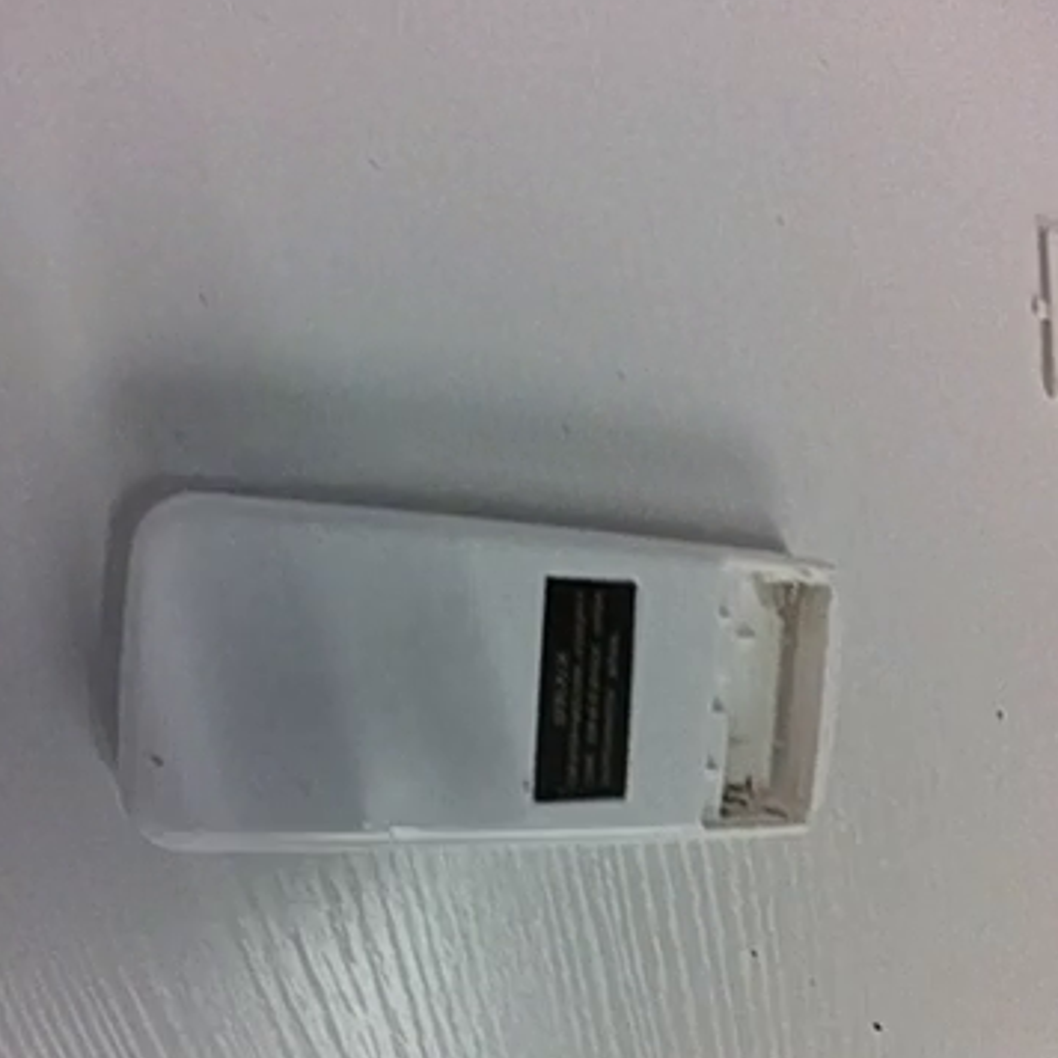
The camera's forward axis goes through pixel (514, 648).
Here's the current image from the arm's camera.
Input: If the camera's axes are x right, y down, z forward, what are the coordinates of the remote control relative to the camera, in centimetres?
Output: (-0.9, 0.4, 15.9)
